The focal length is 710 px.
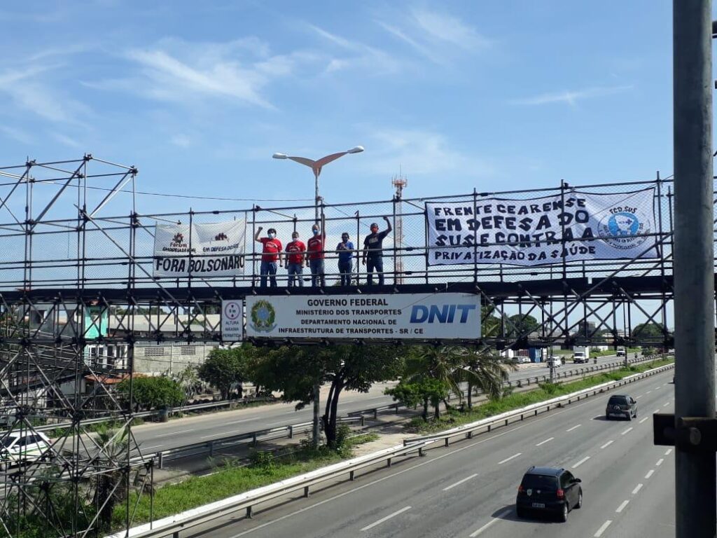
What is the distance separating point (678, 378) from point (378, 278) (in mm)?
13392

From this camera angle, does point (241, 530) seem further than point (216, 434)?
No

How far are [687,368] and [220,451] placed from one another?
27.0 meters

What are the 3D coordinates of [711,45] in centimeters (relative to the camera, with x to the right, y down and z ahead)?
(246, -156, 492)

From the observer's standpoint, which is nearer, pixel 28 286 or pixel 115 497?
pixel 115 497

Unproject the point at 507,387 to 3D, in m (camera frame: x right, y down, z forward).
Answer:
(11.33, 9.03, 53.78)

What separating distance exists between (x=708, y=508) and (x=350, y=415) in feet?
121

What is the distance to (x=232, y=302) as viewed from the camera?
731 inches

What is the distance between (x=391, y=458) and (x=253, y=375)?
23.6 feet

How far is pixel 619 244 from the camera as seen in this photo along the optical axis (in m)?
15.0

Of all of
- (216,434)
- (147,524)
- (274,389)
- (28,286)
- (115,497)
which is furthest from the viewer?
(216,434)

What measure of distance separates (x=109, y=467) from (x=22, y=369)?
6.86 metres

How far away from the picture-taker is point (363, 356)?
28.0 m

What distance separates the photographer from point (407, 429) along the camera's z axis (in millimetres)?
37281

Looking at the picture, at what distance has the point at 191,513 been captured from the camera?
52.4ft

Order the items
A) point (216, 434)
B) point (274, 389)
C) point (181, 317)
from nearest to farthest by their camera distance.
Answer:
point (274, 389) < point (216, 434) < point (181, 317)

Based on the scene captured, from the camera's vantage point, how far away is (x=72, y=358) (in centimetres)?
2142

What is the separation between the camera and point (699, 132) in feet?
16.0

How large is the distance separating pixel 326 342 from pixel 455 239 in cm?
411

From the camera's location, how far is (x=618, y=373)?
74.6 metres

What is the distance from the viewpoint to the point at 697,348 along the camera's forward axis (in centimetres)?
469

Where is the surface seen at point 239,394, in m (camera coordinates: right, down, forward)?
(-9.42, 9.92, 56.06)

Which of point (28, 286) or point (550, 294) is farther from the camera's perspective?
point (28, 286)
